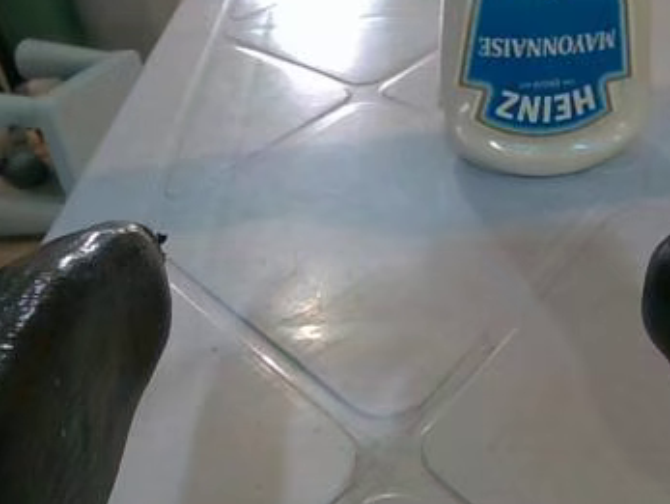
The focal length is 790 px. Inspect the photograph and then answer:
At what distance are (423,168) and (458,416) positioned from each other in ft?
0.319

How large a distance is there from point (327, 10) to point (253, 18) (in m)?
0.035

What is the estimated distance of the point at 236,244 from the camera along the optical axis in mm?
217

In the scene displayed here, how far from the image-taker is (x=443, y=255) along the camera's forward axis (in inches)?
7.93

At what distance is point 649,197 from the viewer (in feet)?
0.690

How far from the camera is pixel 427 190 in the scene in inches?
8.93

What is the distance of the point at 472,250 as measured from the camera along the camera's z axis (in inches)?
7.96

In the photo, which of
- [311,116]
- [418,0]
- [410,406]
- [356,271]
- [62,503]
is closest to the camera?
[62,503]

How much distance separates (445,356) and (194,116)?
0.512 ft

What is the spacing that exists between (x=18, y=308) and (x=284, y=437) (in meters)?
0.094

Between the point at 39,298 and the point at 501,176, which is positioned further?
the point at 501,176

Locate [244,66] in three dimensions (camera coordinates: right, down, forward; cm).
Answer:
(-3.7, -7.6, 32.2)

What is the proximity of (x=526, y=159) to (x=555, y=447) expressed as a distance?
0.095 metres

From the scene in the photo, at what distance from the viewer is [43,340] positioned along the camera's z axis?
7.1 cm

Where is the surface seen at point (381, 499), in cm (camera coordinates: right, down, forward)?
(0.9, 4.5, 14.6)

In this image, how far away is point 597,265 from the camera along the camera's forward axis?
7.52 inches

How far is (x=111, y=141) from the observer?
283 millimetres

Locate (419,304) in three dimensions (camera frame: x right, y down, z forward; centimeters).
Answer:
(2.0, 1.2, 18.8)

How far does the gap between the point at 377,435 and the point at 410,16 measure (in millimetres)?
239

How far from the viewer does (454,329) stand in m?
0.180

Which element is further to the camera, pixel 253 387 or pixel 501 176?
pixel 501 176

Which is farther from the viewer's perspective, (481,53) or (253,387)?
(481,53)

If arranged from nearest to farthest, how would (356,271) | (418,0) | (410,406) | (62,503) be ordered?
(62,503), (410,406), (356,271), (418,0)
